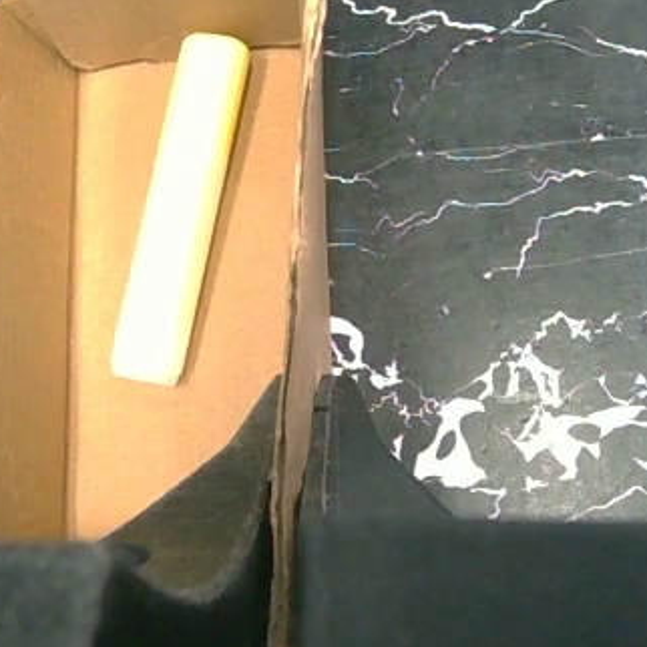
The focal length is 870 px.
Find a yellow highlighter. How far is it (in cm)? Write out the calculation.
Position in the image: (203, 103)
Opposite edges: (143, 380), (220, 37)
Size in the image = √((220 - 143)² + (380 - 37)²) = 352 px
Real size ≈ 11.3 cm
Depth = focal length × real size / size in the image = 870 × 11.3 / 352 = 27.9 cm
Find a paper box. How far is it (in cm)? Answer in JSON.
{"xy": [87, 443], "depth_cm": 27.9}
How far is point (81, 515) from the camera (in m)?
0.275
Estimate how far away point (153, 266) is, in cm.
27.4
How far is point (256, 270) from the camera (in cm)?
28.4
